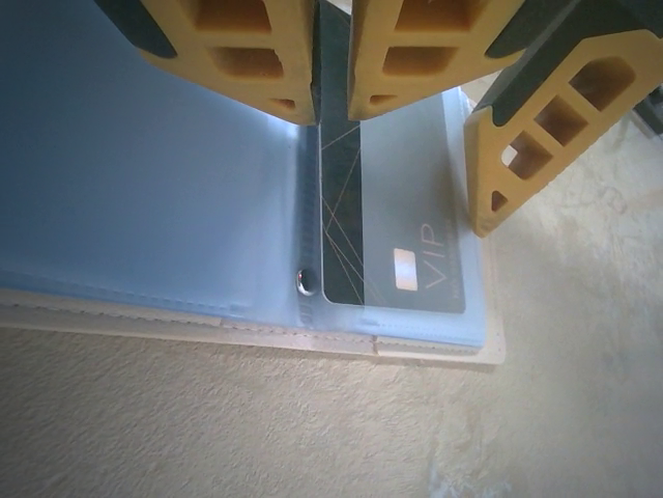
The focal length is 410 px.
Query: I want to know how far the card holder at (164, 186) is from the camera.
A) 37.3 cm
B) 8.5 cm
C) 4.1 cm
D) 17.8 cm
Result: B
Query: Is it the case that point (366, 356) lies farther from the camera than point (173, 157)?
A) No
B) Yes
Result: B
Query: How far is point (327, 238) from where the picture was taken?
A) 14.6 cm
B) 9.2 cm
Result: B
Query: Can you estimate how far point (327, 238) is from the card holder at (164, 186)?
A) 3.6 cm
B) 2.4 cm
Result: A
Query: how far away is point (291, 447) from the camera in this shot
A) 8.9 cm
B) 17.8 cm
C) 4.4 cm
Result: A
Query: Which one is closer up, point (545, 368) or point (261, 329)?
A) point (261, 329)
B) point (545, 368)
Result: A
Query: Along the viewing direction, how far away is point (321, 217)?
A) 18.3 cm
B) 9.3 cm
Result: B
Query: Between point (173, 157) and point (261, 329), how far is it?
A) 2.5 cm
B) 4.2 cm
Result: B
